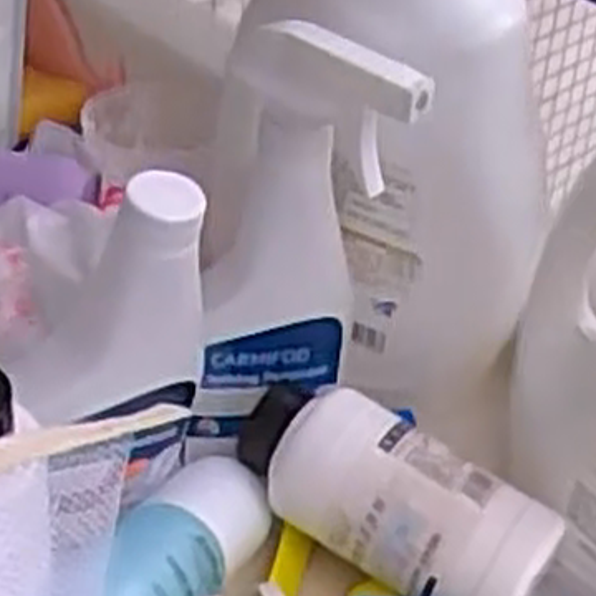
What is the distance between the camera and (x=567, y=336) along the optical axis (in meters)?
0.578

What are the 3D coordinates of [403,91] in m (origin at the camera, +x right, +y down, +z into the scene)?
(0.038, -0.076, 0.477)

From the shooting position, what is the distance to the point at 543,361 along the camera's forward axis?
1.935 feet

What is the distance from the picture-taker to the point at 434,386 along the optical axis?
63.5 centimetres

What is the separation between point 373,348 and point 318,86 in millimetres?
155

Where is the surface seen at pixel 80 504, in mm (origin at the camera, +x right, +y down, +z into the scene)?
(-87, 82, 550)

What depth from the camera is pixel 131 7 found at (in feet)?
2.647

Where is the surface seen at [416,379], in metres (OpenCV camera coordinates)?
(0.057, 0.039, 0.627)

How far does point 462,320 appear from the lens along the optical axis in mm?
631

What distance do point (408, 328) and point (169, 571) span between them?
0.181 metres

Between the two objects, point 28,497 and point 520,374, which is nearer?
point 28,497

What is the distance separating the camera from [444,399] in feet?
2.082

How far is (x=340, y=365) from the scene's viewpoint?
0.596 meters

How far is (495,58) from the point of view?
21.24 inches

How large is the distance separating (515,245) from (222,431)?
0.525 feet

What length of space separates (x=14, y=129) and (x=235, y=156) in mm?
193

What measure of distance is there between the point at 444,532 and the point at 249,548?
9.2 cm

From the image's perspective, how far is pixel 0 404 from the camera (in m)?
0.468

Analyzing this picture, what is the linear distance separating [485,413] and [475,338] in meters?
0.036
